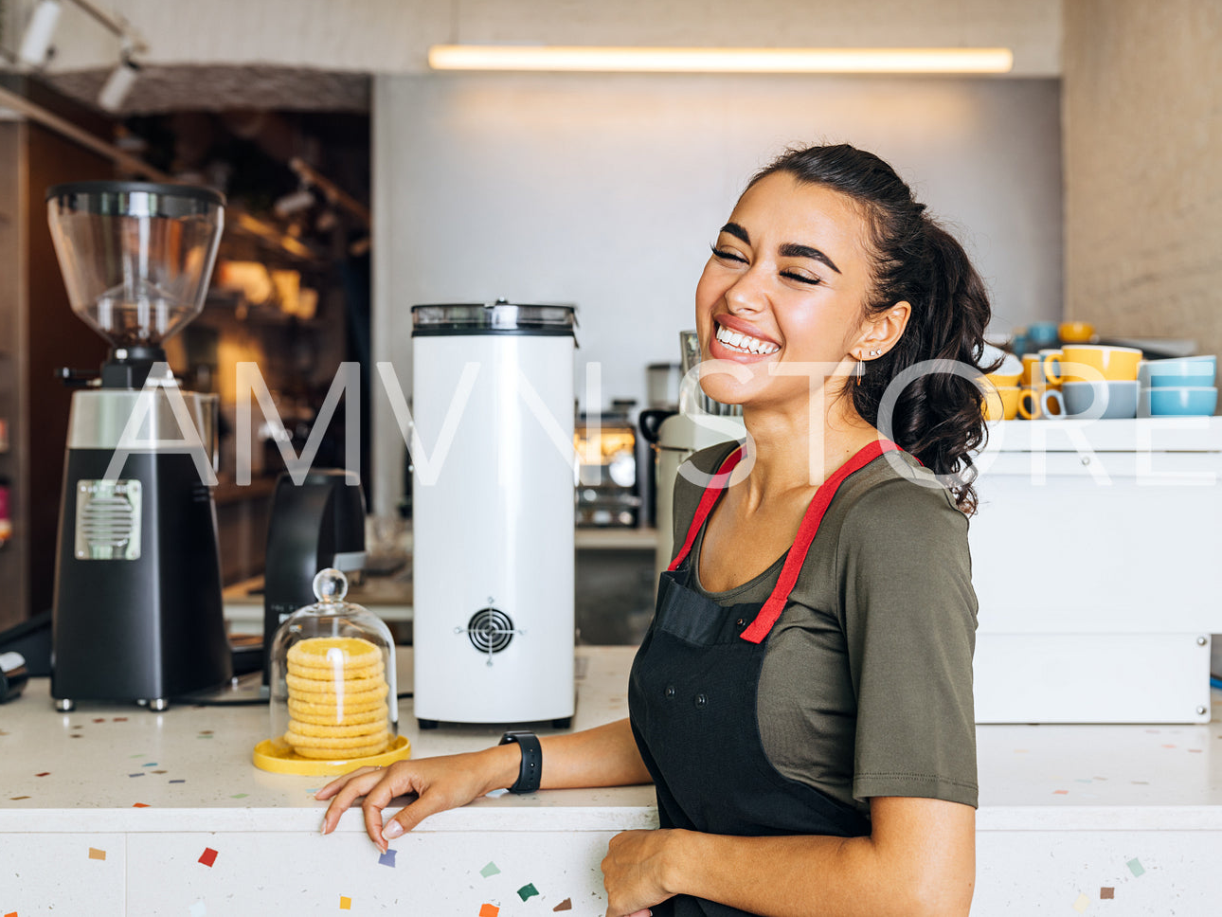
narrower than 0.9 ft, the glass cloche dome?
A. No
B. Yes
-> B. Yes
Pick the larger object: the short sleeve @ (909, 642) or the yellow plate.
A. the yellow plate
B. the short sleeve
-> B. the short sleeve
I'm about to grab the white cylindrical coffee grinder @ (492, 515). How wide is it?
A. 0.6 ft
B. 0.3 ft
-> A. 0.6 ft
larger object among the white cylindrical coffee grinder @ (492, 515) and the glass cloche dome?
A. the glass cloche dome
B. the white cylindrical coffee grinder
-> B. the white cylindrical coffee grinder
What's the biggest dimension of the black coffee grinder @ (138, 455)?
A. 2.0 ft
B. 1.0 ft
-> A. 2.0 ft
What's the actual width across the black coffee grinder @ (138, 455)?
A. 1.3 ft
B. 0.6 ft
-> B. 0.6 ft
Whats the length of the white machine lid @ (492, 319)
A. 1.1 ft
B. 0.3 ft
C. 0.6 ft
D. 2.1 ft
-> C. 0.6 ft
